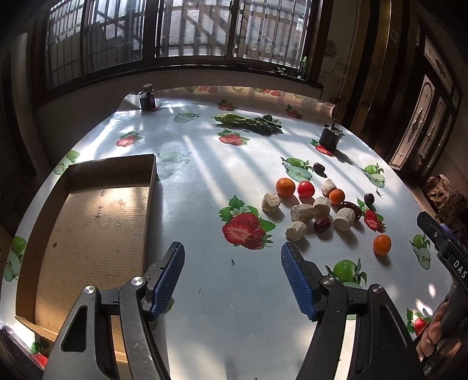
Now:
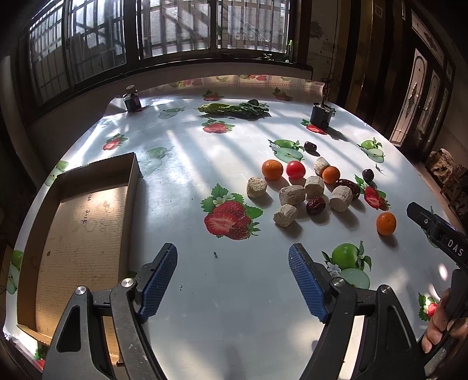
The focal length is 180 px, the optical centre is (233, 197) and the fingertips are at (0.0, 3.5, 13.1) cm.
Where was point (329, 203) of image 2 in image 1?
[333, 223]
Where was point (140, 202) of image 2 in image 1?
[157, 204]
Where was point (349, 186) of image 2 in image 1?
[352, 209]
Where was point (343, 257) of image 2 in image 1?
[343, 271]
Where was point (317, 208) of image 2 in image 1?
[323, 226]
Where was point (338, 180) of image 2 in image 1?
[342, 202]
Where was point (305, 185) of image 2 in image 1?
[314, 204]
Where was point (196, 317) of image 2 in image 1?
[212, 318]
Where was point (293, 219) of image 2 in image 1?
[302, 234]
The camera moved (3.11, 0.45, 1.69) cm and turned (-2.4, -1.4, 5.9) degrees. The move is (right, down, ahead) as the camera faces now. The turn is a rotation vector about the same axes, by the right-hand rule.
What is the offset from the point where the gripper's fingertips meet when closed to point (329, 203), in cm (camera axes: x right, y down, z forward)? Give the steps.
Same point in image 1: (333, 223)
Lens distortion: too large to triangulate
Depth ≈ 23.6 cm
Right of the camera ≈ 14.0 cm
Down from the camera ≈ 1.0 cm
Offset = (right, down, depth) − fingertips = (14.0, 1.0, 23.6) − (0.0, 3.5, 13.1) = (14.0, -2.5, 10.5) cm
Would the fingertips close on that exact spot? no
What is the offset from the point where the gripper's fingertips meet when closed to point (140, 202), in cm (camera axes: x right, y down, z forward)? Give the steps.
Same point in image 1: (157, 204)
Lens distortion: too large to triangulate
Depth ≈ 24.0 cm
Right of the camera ≈ -13.7 cm
Down from the camera ≈ 0.7 cm
Offset = (right, down, depth) − fingertips = (-13.7, 0.7, 24.0) − (0.0, 3.5, 13.1) = (-13.7, -2.8, 10.9) cm
Would the fingertips close on that exact spot? no
